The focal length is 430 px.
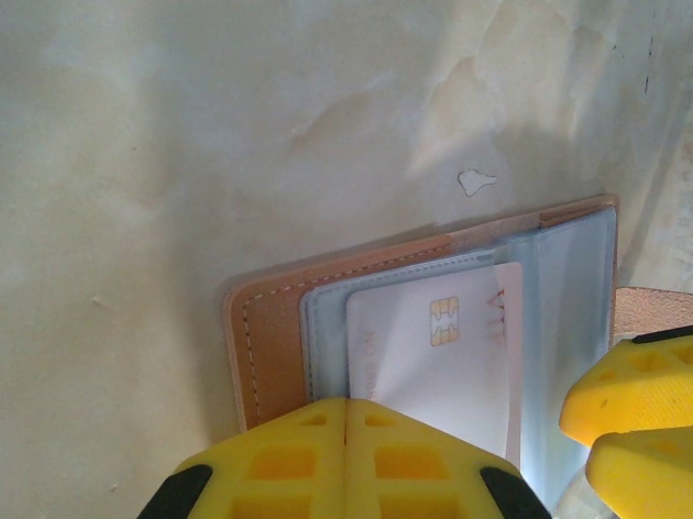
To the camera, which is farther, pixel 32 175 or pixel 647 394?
pixel 647 394

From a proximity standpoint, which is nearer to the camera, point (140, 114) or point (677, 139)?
point (140, 114)

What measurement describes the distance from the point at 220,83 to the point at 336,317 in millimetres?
49

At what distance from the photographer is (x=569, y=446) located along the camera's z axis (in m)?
0.163

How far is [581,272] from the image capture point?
0.148 metres

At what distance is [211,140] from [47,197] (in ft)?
0.084

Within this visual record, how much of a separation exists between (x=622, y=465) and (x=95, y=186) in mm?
126

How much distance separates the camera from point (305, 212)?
8.6 cm

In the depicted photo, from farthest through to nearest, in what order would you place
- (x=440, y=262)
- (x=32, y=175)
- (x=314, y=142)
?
(x=440, y=262)
(x=314, y=142)
(x=32, y=175)

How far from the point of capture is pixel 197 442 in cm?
7.9

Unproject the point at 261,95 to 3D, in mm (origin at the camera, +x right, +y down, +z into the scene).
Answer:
(-15, -29, 76)

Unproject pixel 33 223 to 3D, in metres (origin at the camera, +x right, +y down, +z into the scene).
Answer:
(-0.044, -0.005, 0.059)

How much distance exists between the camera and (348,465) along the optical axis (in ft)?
0.212

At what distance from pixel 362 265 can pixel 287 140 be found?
1.20 inches

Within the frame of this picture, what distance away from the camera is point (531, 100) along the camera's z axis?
12.7cm

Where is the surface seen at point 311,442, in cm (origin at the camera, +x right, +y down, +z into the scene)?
(-0.6, 3.1, 7.2)

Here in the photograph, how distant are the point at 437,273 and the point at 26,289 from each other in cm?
8.1

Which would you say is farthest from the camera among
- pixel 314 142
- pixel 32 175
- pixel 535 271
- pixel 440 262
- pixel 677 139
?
pixel 677 139

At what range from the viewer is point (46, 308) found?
2.43 inches

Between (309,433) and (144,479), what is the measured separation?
0.099 ft

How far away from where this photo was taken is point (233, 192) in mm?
76

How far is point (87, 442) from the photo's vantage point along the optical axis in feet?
0.222

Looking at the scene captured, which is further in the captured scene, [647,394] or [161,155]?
[647,394]
